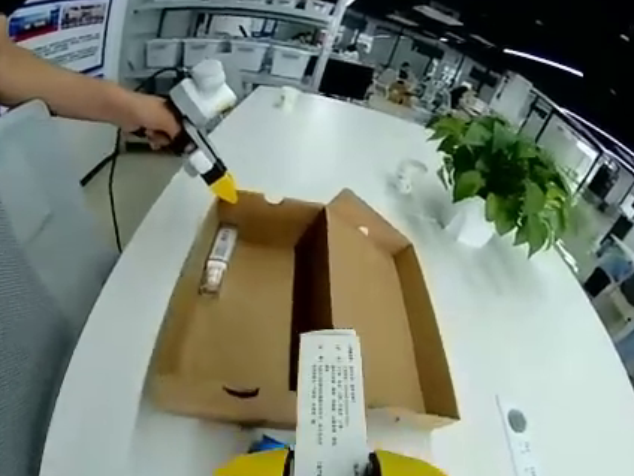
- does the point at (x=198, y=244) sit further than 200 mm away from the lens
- Yes
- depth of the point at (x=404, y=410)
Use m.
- 0.250 m
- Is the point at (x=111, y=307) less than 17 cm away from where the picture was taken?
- No
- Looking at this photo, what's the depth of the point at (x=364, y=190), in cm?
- 75.0 cm
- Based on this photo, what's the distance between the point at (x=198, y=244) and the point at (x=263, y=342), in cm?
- 13.8 cm
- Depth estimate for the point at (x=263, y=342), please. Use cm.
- 35.3 cm
